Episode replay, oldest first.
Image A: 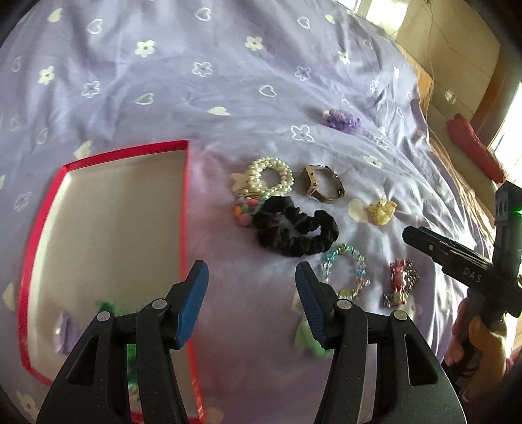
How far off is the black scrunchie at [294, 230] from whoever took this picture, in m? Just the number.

0.192

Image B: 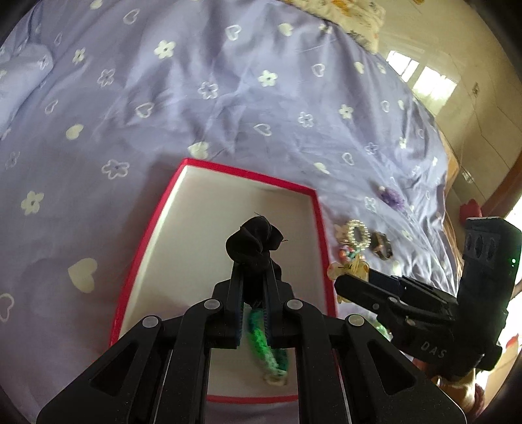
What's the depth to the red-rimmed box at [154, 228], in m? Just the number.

0.202

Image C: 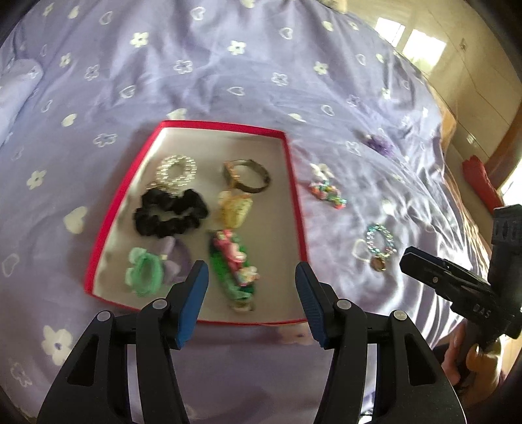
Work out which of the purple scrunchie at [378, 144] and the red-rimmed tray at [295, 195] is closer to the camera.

red-rimmed tray

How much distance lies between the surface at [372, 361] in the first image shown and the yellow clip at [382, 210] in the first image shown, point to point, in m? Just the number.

0.188

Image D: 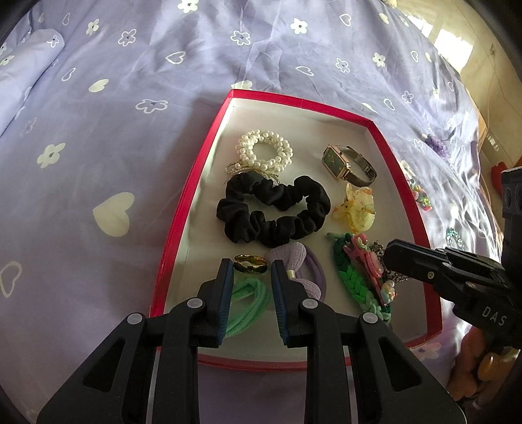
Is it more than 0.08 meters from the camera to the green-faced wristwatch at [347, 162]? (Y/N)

Y

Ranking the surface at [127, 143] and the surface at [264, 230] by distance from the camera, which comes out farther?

surface at [127, 143]

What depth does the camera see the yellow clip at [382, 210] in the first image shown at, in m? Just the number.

0.230

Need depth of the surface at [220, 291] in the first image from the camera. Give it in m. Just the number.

0.162

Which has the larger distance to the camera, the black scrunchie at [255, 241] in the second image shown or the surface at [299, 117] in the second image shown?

surface at [299, 117] in the second image shown

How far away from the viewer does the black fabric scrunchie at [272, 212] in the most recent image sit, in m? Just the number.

0.156

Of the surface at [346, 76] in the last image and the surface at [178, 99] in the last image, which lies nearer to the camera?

surface at [178, 99] in the last image

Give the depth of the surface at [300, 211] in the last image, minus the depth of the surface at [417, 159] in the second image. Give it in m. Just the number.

-0.367

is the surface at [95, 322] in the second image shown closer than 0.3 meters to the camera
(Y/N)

Y

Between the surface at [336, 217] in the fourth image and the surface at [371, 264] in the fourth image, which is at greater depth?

surface at [336, 217] in the fourth image

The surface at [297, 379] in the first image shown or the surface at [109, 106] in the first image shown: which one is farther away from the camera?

surface at [109, 106] in the first image shown

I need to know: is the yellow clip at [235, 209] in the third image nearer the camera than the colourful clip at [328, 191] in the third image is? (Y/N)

Y

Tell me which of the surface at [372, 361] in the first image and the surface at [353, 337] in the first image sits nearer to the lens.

surface at [353, 337] in the first image

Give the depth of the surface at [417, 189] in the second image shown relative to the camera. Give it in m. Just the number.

0.568

